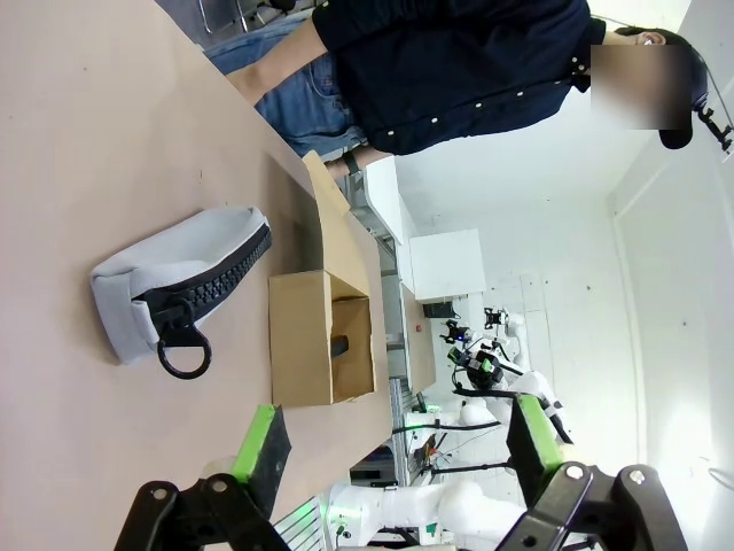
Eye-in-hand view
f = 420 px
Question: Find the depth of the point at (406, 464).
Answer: about 1.957 m

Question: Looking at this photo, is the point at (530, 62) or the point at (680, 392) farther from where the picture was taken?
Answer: the point at (680, 392)

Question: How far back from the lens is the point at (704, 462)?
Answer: about 1.817 m

